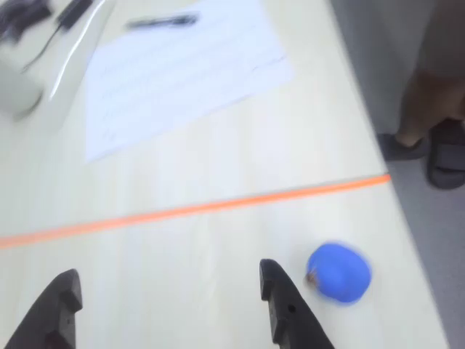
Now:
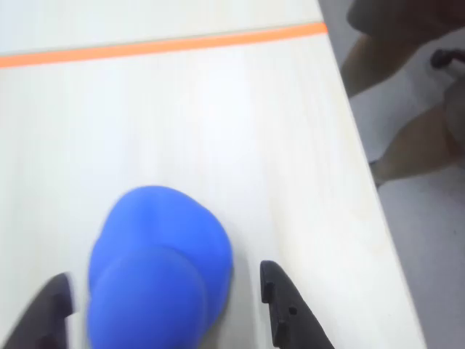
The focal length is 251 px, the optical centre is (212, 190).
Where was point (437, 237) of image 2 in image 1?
out of view
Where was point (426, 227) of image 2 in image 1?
out of view
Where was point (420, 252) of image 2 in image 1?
out of view
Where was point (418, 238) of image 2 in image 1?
out of view
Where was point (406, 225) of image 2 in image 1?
out of view
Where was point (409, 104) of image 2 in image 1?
out of view
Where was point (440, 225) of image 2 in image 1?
out of view
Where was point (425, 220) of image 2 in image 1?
out of view
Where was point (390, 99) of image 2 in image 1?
out of view
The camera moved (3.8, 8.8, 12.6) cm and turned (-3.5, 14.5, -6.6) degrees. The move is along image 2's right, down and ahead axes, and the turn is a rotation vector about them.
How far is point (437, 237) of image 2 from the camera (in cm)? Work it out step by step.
Match in image 1: out of view, so can't triangulate
Estimated depth ≈ 75.5 cm
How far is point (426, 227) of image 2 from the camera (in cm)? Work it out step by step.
Match in image 1: out of view, so can't triangulate
Estimated depth ≈ 76.9 cm
